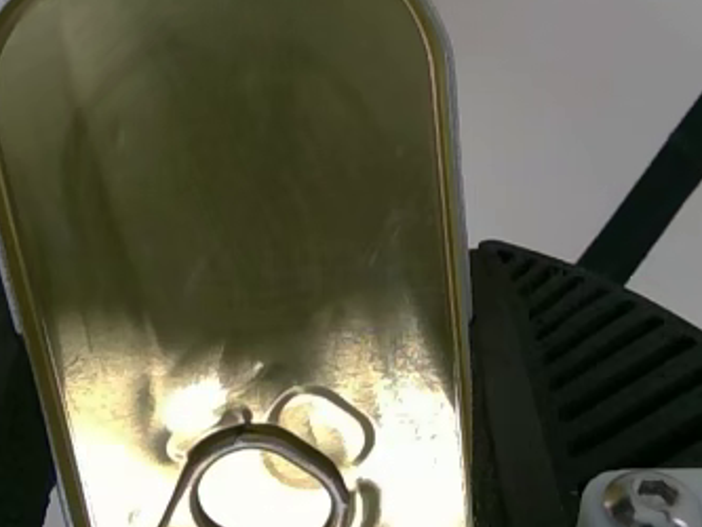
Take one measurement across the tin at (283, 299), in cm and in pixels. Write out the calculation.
Actual size ≈ 5.3 cm
Edges: (15, 323), (466, 283)
Size in pixels = √((466 - 15)² + (323 - 283)²) = 453 px
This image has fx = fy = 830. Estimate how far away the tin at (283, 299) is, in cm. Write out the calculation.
Depth = focal length · actual size / size in pixels = 830 · 5.3 / 453 = 9.7 cm
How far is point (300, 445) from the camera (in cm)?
10.2
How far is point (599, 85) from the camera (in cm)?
26.6
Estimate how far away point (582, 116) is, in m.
0.266
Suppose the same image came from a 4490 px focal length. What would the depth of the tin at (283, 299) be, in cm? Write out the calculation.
Depth = focal length · actual size / size in pixels = 4490 · 5.3 / 453 = 52.5 cm
